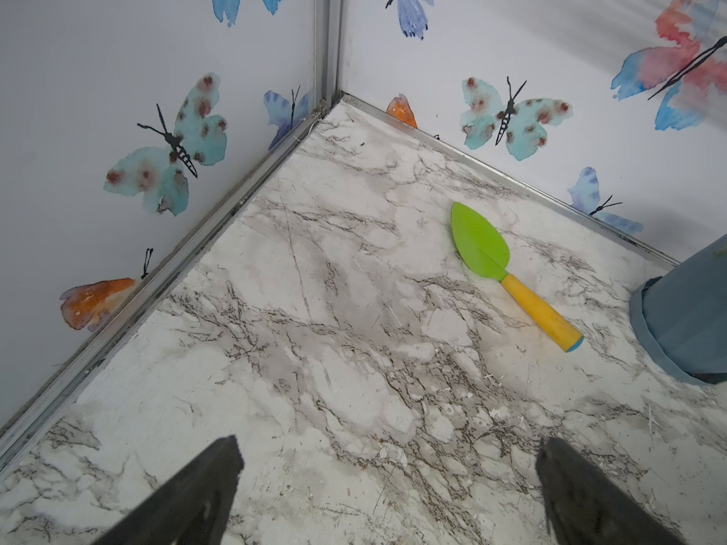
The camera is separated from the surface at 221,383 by 11.0 inches.
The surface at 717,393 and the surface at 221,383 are 22.2 inches apart.
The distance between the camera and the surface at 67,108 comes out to 9.3 inches.
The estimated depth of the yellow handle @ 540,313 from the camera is 13.2 inches.
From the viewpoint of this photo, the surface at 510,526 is 10.1 inches away.
